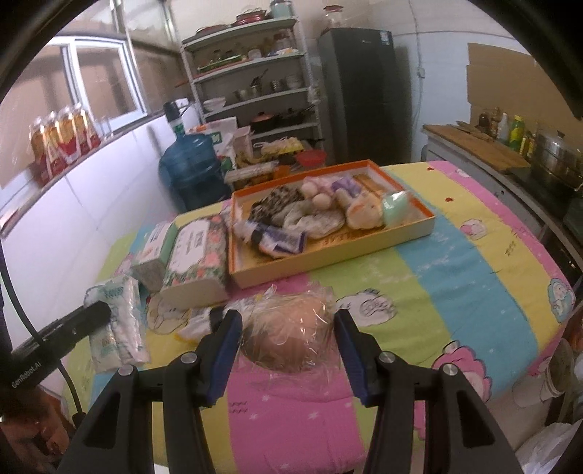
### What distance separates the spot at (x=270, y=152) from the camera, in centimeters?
136.0 cm or so.

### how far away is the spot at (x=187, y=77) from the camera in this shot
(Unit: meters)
It's about 1.316 m away.

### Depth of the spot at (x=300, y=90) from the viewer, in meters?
Estimated at 1.569 m.

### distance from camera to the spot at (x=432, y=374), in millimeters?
It's roughly 65 mm from the lens.

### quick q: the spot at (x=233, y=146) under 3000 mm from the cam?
yes

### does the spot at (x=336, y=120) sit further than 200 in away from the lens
no

